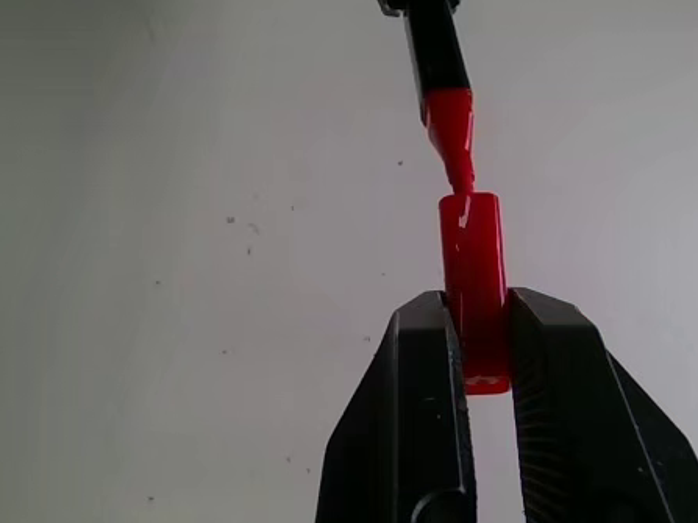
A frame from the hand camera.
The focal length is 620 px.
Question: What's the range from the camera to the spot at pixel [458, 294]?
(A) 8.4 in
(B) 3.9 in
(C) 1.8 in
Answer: (B)

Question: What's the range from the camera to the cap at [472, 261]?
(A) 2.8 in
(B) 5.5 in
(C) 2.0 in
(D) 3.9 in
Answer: (D)

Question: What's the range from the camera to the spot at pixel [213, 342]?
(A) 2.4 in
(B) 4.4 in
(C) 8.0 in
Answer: (C)

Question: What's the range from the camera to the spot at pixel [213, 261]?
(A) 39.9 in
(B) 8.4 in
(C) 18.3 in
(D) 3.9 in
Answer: (B)

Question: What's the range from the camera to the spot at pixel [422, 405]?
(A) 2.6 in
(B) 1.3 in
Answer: (A)

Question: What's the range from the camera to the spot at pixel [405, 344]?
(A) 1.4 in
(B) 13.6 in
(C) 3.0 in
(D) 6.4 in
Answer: (C)

